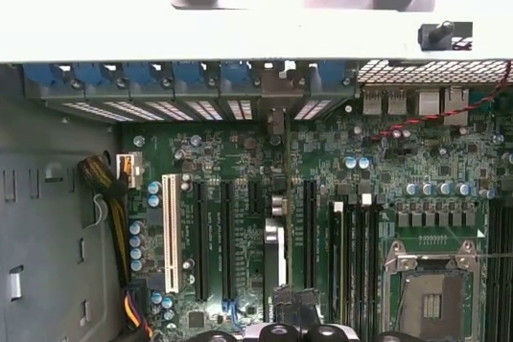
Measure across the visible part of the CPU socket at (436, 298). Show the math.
True size ≈ 7.8 cm
Opposite edges: (382, 297), (479, 299)
Size in pixels = √((479 - 382)² + (299 - 297)²) = 97 px
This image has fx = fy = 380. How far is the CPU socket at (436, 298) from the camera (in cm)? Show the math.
Depth = focal length · true size / size in pixels = 380 · 7.8 / 97 = 30.6 cm
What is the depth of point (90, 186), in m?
0.212
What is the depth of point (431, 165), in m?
0.286
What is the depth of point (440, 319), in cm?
29.2
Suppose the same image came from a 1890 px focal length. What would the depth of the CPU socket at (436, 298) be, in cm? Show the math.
Depth = focal length · true size / size in pixels = 1890 · 7.8 / 97 = 152.0 cm
